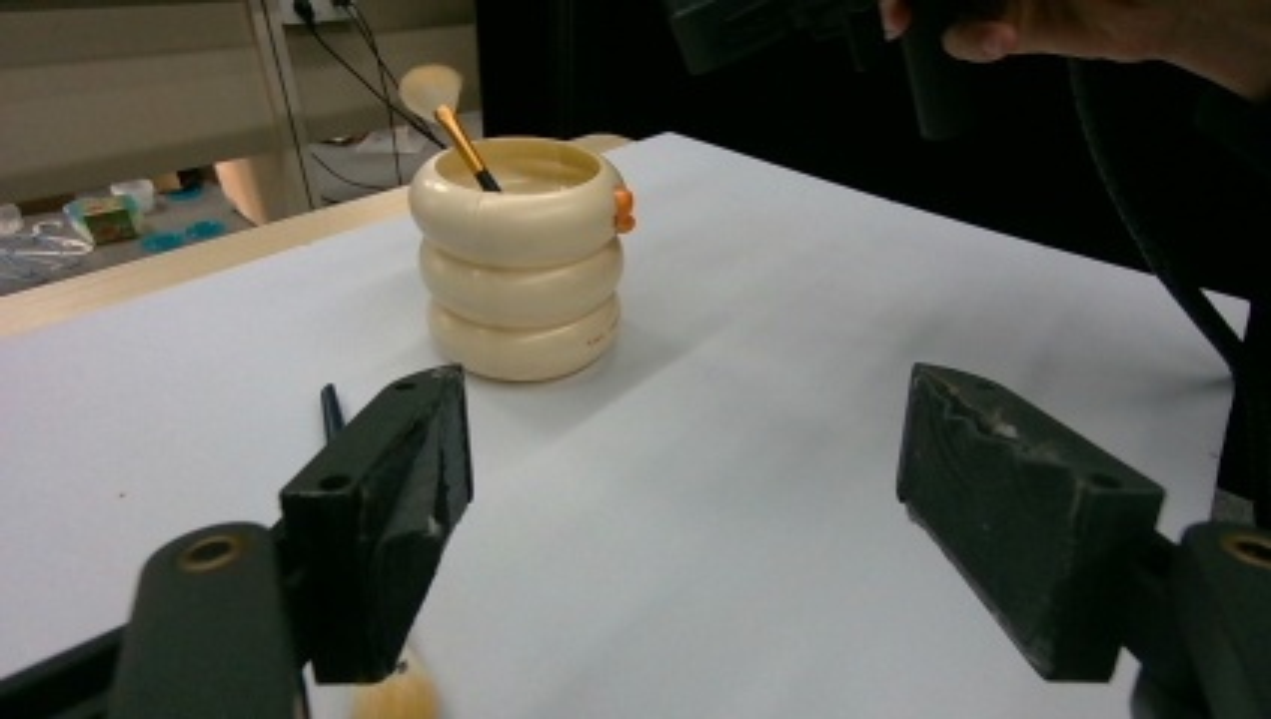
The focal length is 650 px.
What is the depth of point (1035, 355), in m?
0.385
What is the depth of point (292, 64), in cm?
144.5
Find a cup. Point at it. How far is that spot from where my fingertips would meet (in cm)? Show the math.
Where the fingertips would meet: at (690, 404), depth: about 11.4 cm
Cup: at (517, 247), depth: about 28.2 cm
Ahead = object depth - fingertip depth = 28.2 - 11.4 = 16.8 cm
Right of the fingertips: about -6.1 cm
Down from the fingertips: about -5.7 cm
Distance = sqrt(ahead^2 + right^2 + down^2) = sqrt(16.8^2 + (-6.1)^2 + (-5.7)^2) = 18.8 cm
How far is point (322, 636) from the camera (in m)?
0.071
